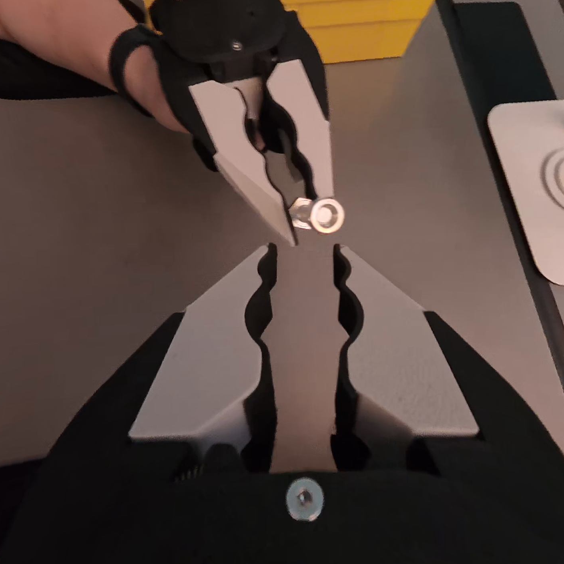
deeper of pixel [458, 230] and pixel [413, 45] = pixel [413, 45]
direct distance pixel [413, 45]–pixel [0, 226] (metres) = 0.50
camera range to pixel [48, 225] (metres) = 0.33
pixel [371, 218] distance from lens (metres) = 0.33
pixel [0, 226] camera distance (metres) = 0.33
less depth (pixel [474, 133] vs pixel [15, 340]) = pixel [15, 340]
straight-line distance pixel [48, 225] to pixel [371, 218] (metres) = 0.32
